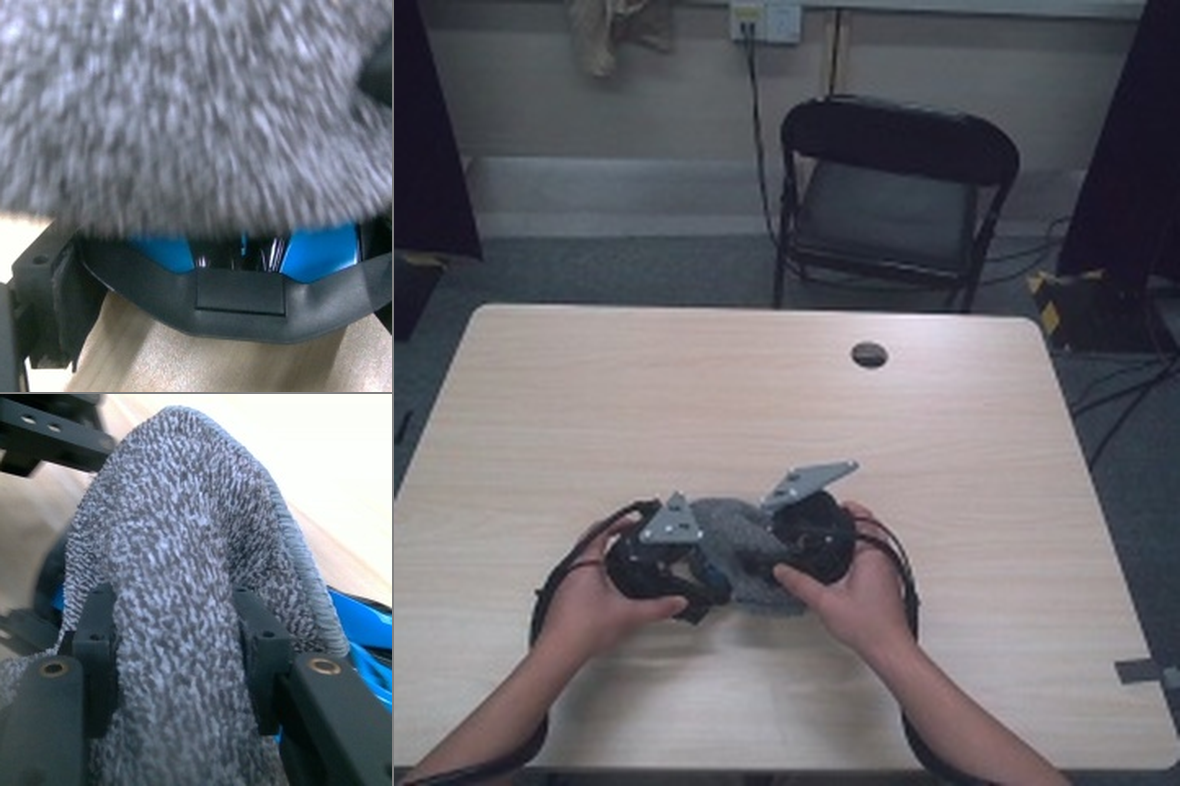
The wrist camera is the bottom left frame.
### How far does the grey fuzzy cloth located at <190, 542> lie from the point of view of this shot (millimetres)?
82 mm

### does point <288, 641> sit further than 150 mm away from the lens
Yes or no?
no

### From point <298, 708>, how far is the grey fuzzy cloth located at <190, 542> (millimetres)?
40 mm

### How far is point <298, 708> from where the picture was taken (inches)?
2.6 in

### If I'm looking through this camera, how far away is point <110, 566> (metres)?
0.085 m

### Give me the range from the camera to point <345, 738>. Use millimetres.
55 mm

